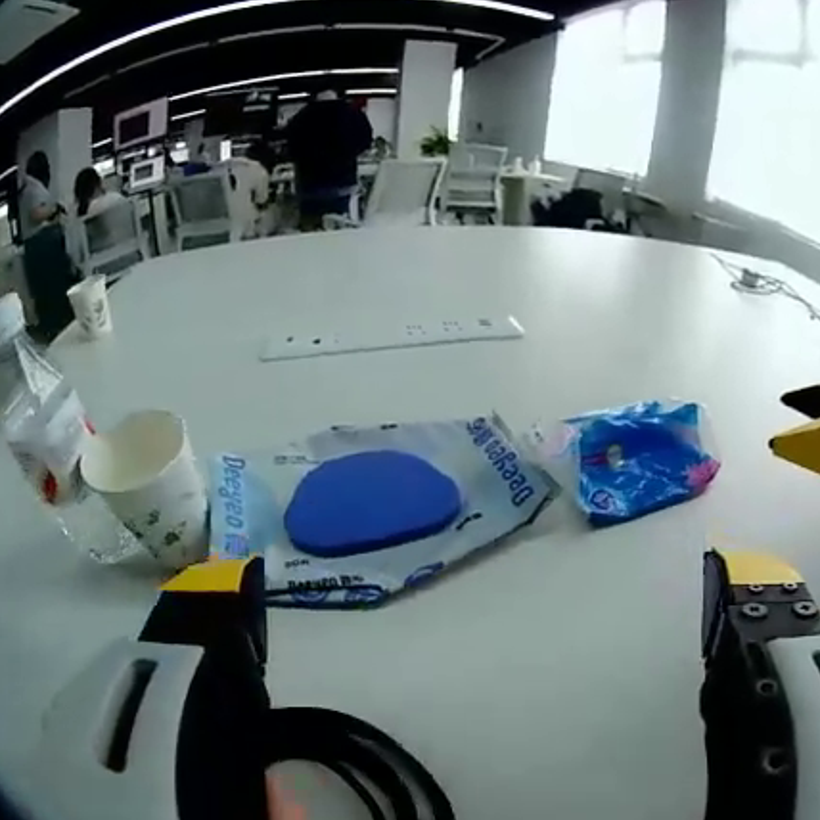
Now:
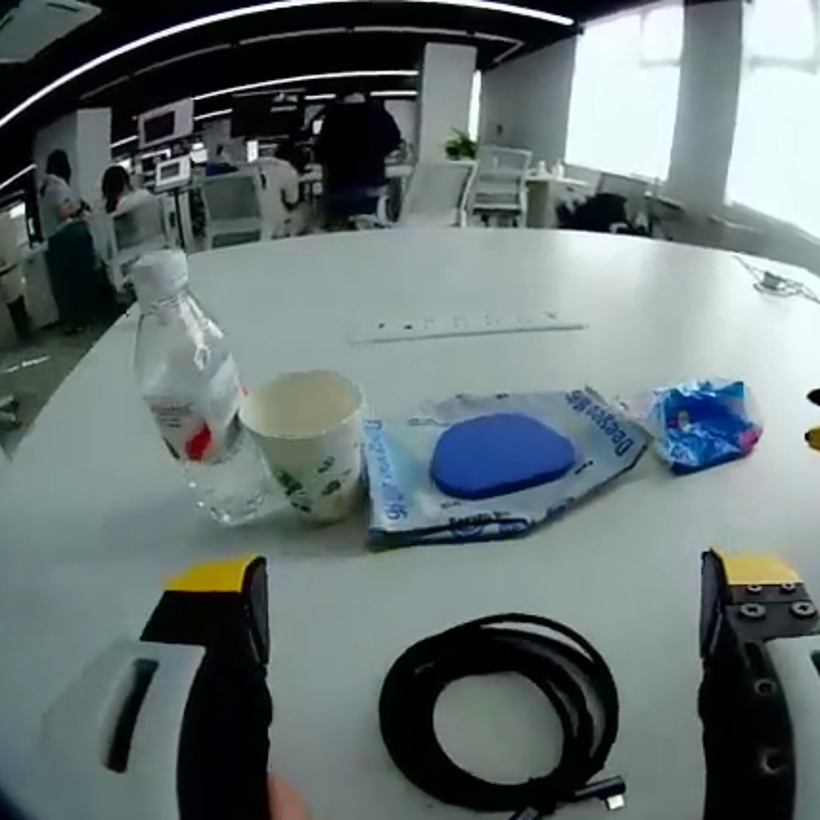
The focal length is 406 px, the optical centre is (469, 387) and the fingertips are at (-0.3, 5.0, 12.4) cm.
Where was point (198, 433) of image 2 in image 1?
[45, 478]
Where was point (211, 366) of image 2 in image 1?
[47, 411]
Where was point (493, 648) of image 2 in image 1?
[315, 737]
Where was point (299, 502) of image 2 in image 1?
[150, 549]
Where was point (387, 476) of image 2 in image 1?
[236, 525]
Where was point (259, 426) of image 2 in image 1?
[92, 473]
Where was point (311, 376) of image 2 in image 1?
[146, 416]
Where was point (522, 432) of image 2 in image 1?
[400, 472]
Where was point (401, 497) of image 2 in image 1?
[247, 550]
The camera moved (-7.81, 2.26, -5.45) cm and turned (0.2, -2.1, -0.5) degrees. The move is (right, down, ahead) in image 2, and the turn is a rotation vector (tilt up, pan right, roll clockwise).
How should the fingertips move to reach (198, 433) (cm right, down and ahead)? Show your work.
Same point in image 1: (45, 478)
Lens distortion: too large to triangulate
Depth by eye ≈ 18.6 cm
Right of the camera ≈ -14.9 cm
Down from the camera ≈ 2.6 cm
Offset = (right, down, depth) − fingertips = (-14.9, 2.6, 18.6) − (-0.3, 5.0, 12.4) = (-14.6, -2.4, 6.2) cm
Would the fingertips close on that exact spot? no
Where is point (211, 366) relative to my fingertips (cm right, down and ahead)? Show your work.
Same point in image 1: (47, 411)
Lens distortion: too large to triangulate
Depth by eye ≈ 18.4 cm
Right of the camera ≈ -13.7 cm
Down from the camera ≈ -1.1 cm
Offset = (right, down, depth) − fingertips = (-13.7, -1.1, 18.4) − (-0.3, 5.0, 12.4) = (-13.4, -6.1, 6.0) cm
Would the fingertips close on that exact spot? no
